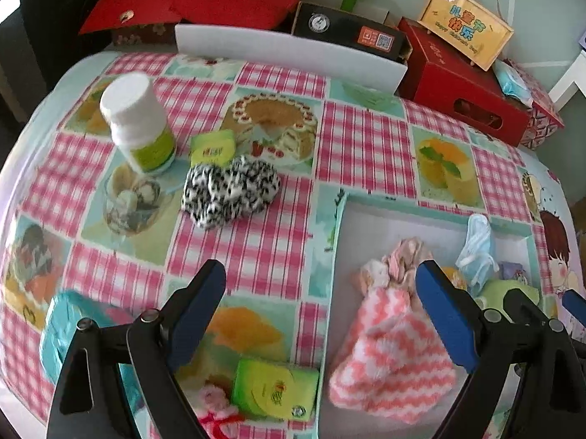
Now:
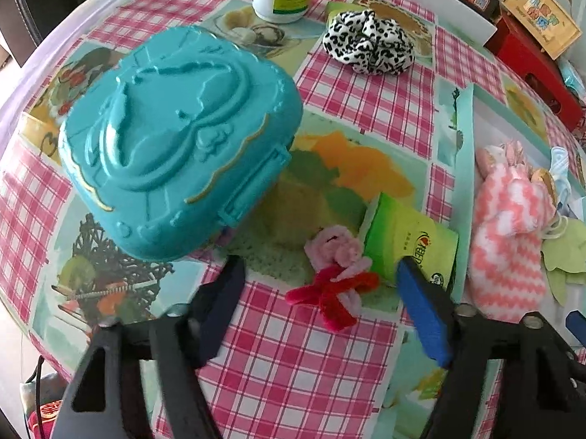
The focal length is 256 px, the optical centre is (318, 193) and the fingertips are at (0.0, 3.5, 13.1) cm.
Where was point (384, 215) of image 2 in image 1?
[244, 375]
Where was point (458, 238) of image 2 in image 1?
[319, 375]
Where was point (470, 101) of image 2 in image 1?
[345, 215]
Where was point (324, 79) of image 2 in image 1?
[193, 242]
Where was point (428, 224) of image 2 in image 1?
[283, 374]
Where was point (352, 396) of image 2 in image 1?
out of view
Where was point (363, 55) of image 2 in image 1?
[214, 218]
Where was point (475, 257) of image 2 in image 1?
[331, 394]
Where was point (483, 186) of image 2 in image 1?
[357, 314]
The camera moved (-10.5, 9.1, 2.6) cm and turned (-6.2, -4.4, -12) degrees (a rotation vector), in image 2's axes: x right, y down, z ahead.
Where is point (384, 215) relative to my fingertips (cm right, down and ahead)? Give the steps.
Same point in image 1: (244, 375)
Lens distortion: too large to triangulate
Depth ≈ 13.8 cm
Right of the camera = (x - centre x) · depth / focal length = (384 - 318) · 13.8 / 256 = 3.6 cm
Down from the camera = (y - centre y) · depth / focal length = (215 - 193) · 13.8 / 256 = 1.2 cm
From the fingertips = (right, down, depth) - fingertips = (3.6, 1.2, 13.8) - (0.0, 3.5, 13.1) = (3.6, -2.3, 0.7) cm
Between the fingers? no
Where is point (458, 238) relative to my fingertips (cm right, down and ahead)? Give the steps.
Same point in image 1: (319, 375)
Lens distortion: too large to triangulate
Depth ≈ 14.6 cm
Right of the camera ≈ 9.0 cm
Down from the camera ≈ 2.9 cm
From the fingertips = (right, down, depth) - fingertips = (9.0, 2.9, 14.6) - (0.0, 3.5, 13.1) = (9.0, -0.6, 1.5) cm
Between the fingers? no
